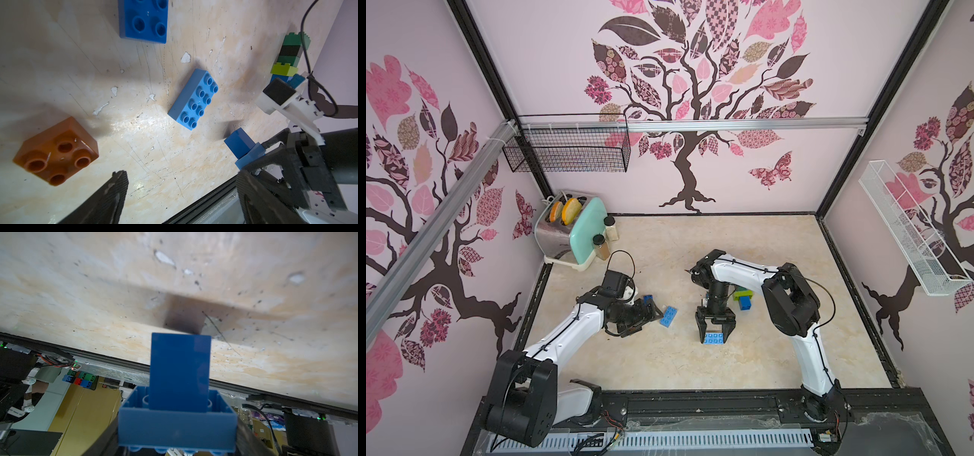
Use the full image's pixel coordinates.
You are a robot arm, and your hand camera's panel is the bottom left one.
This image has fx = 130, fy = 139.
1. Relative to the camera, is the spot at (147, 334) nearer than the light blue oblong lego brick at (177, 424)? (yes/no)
No
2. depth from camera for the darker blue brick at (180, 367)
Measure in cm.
Somewhere near 6.8 cm.
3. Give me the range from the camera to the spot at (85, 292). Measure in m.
Roughly 0.079 m from the viewpoint.
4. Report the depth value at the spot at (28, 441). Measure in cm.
Approximately 49.8 cm.
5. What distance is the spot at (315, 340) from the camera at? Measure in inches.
About 2.9 in from the camera.
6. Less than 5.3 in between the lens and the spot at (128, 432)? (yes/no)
Yes
